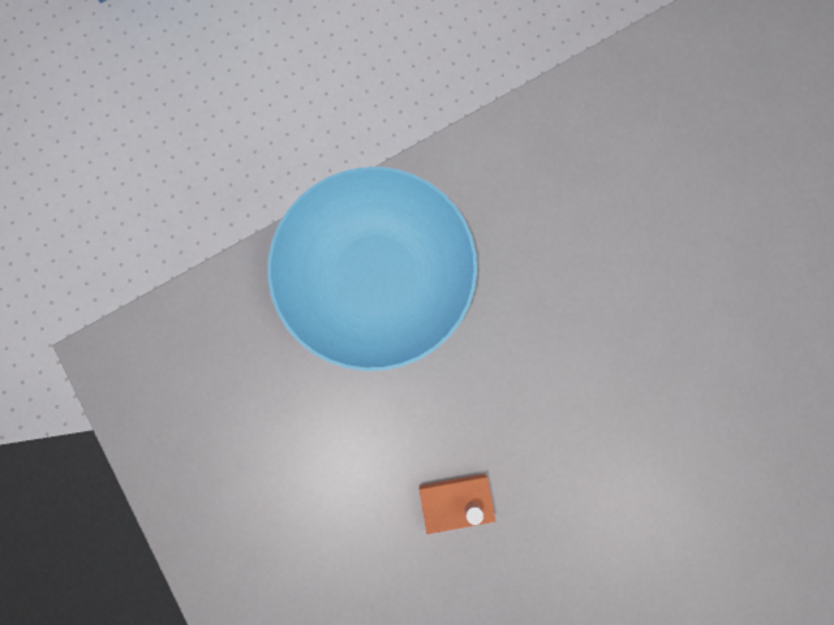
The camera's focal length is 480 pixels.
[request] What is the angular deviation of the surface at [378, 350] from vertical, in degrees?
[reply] 47°
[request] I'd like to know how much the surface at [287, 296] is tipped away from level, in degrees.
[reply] 53°
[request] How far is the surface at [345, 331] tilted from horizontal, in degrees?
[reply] 32°
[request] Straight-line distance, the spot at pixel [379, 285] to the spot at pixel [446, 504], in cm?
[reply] 20.5 cm
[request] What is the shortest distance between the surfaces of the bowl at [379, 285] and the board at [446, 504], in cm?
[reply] 10.9 cm
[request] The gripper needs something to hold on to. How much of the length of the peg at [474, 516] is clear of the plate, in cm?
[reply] 1.9 cm
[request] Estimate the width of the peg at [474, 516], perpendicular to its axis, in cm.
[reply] 1.3 cm
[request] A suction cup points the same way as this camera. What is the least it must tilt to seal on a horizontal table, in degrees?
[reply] 8°
